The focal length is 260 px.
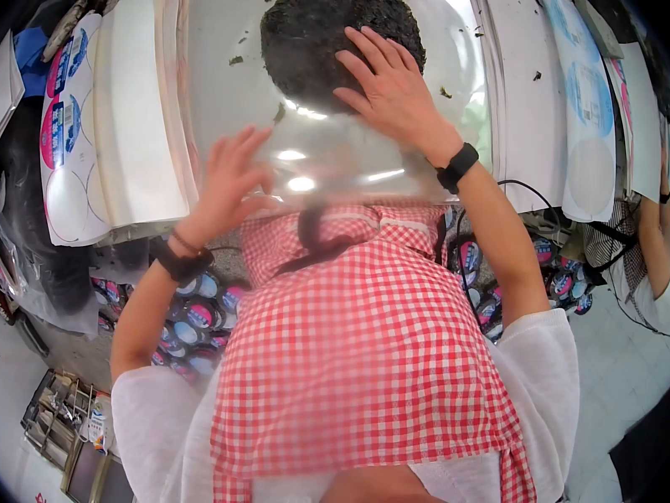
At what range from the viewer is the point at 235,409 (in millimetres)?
145

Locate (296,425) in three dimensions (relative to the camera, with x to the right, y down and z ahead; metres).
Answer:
(-0.022, 0.107, 0.131)

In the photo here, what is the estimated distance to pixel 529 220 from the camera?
976mm

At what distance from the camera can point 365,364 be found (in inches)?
5.99

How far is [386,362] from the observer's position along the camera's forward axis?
6.00 inches

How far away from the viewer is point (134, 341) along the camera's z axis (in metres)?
0.22

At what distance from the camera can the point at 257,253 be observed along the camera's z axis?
1.196 ft

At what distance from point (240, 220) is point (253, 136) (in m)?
0.11

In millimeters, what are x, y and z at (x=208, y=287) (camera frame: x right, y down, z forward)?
(-615, 173, 1147)

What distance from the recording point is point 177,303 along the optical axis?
1.12 meters

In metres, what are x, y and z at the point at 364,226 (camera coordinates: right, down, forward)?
(0.035, -0.030, 0.304)

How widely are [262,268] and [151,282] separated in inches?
5.95

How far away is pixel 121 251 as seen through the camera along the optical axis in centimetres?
48.6

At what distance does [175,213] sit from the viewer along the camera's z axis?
324 mm
